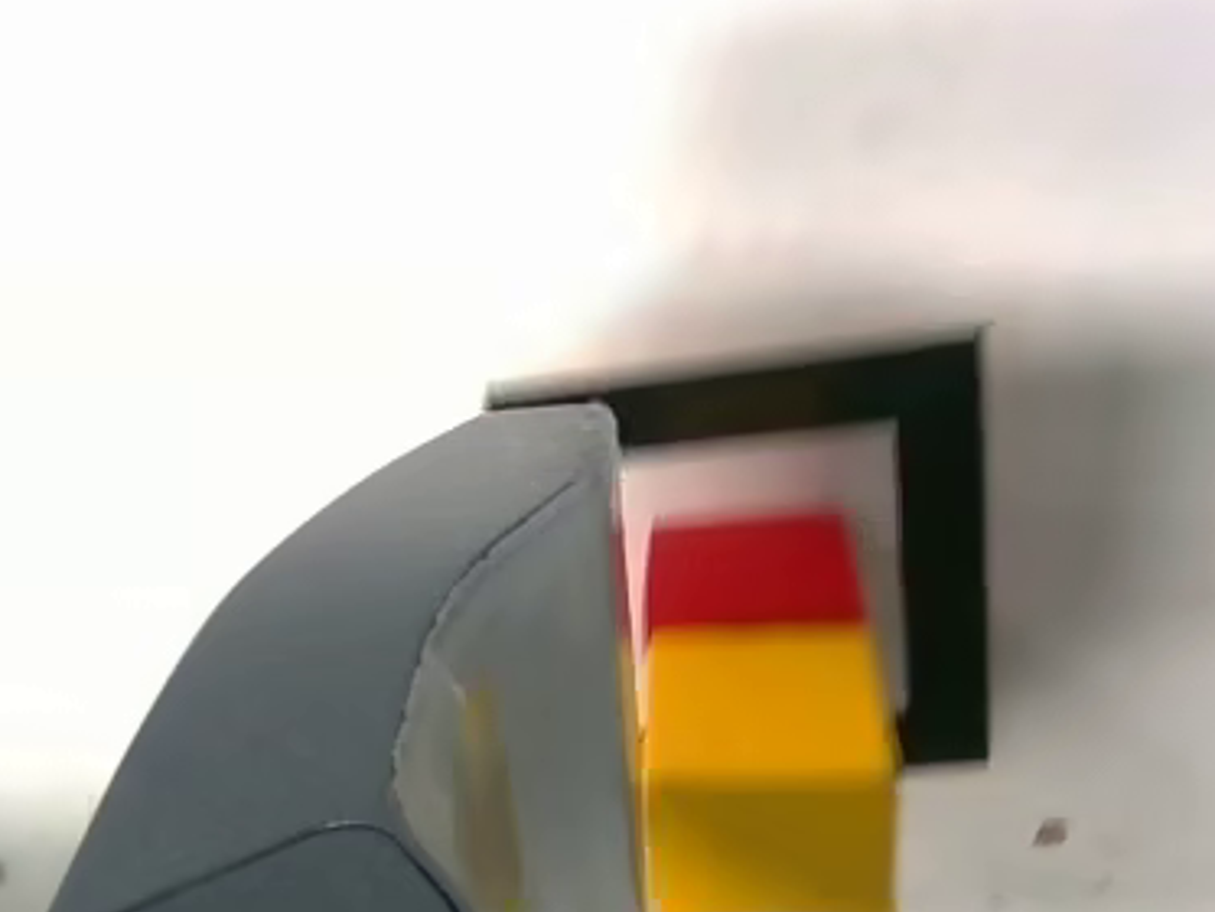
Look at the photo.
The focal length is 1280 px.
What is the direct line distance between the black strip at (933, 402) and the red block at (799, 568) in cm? 4.2
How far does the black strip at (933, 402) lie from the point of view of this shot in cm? 24.7
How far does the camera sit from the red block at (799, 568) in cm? 24.2
